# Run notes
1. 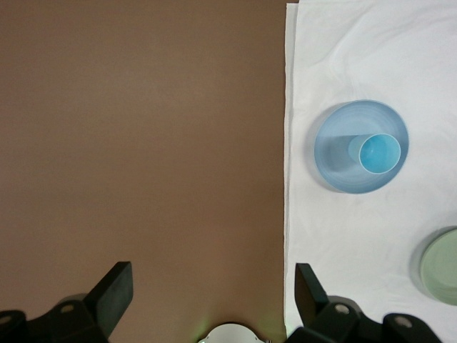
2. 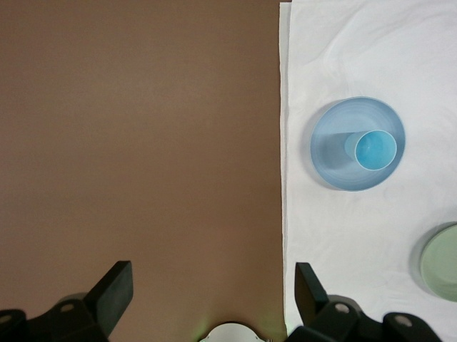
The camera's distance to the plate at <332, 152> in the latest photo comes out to 60 cm.
